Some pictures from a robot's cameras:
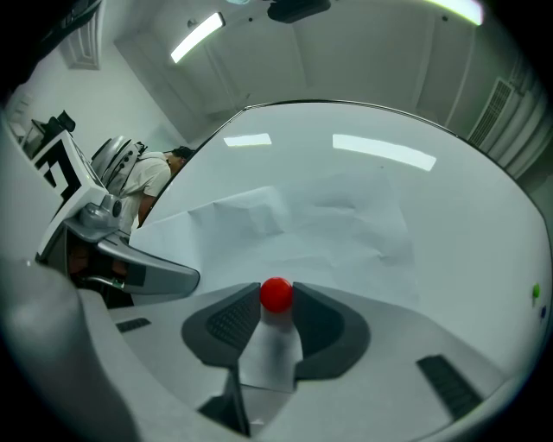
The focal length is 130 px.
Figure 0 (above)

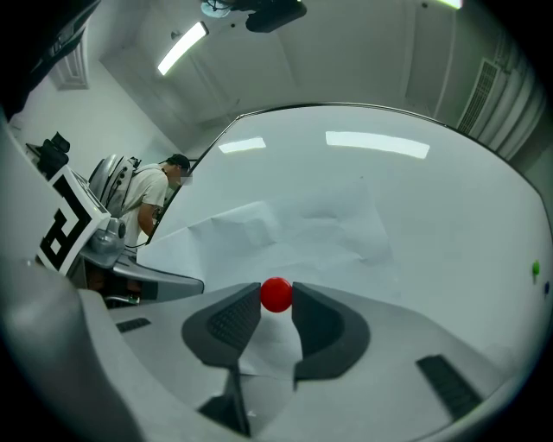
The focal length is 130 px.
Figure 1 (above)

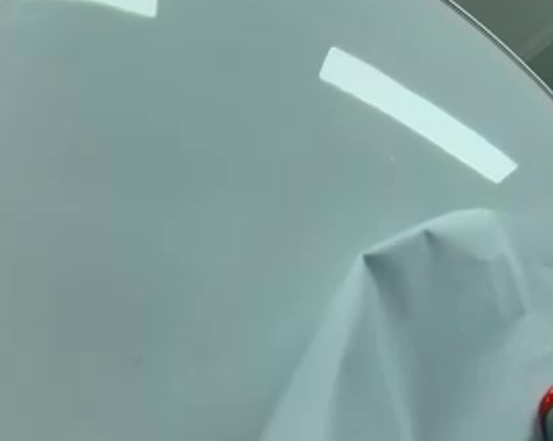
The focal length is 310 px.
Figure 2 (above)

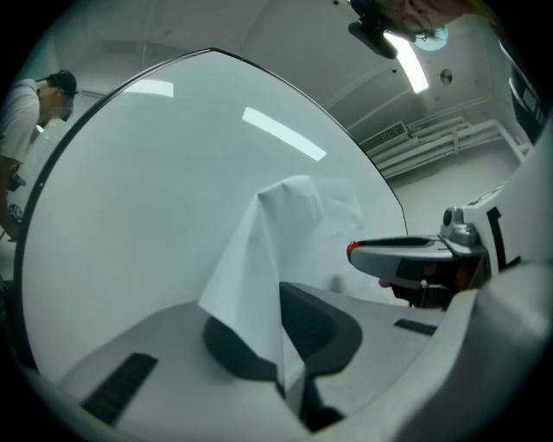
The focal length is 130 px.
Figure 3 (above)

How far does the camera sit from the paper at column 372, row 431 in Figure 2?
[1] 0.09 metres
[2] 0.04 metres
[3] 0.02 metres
[1]
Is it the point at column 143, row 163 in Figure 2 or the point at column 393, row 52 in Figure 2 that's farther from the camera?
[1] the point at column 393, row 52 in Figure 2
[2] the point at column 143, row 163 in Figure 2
[1]
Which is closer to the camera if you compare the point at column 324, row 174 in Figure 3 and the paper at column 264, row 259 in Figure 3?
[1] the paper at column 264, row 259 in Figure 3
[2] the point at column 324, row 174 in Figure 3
[1]
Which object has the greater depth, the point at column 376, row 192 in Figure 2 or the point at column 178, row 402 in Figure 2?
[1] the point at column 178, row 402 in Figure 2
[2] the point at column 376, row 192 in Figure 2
[2]
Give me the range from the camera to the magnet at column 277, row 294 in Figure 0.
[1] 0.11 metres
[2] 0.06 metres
[1]
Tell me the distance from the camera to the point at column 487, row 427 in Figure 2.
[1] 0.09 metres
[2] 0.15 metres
[1]
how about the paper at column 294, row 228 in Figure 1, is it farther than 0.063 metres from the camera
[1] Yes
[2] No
[1]
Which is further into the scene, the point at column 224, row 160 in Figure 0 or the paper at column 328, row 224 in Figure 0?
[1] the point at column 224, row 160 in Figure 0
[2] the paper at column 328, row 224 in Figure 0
[1]
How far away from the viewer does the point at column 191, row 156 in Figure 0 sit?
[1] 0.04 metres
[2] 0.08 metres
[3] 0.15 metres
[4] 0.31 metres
[4]
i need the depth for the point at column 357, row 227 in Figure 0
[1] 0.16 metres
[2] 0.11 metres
[2]
